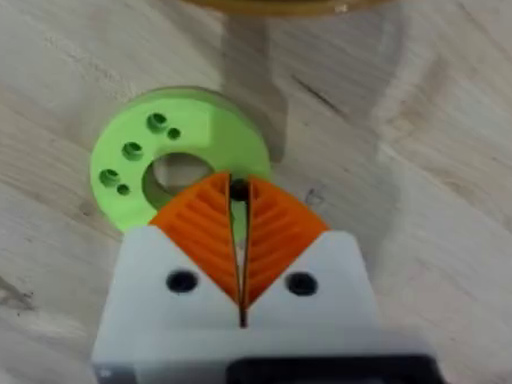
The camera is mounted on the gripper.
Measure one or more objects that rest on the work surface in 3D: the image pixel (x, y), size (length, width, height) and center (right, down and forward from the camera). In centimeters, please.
green plastic ring: [205, 125]; [8.6, 5.7, 2.0]; [-4.2, -2.2, 20.0] cm

